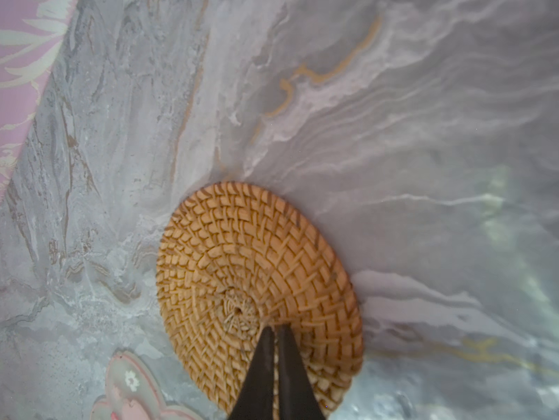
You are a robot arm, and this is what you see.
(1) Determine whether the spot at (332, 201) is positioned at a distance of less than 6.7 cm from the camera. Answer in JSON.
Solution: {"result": false}
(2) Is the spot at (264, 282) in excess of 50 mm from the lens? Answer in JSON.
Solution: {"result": true}
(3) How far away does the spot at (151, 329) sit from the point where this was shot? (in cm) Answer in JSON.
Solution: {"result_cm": 14.8}
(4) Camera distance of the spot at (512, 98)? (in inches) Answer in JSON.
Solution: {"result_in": 2.5}
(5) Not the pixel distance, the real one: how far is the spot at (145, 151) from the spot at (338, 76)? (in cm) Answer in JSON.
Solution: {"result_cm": 10.9}
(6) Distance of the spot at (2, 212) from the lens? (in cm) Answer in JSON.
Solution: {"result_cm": 24.1}
